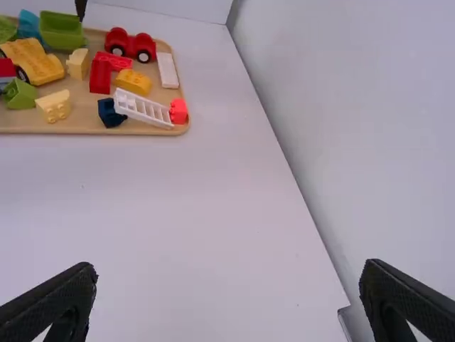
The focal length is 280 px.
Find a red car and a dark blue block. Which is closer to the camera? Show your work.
Red car: at (139, 46), depth ≈ 53.5 cm
Dark blue block: at (111, 119), depth ≈ 42.5 cm
Depths: 42.5 < 53.5
Closer: dark blue block
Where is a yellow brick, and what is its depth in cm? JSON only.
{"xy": [129, 80], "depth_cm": 48.6}
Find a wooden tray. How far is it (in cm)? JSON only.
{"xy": [82, 121], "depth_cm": 43.0}
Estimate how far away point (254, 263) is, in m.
0.393
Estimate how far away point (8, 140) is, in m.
0.377
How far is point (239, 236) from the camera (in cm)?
41.1
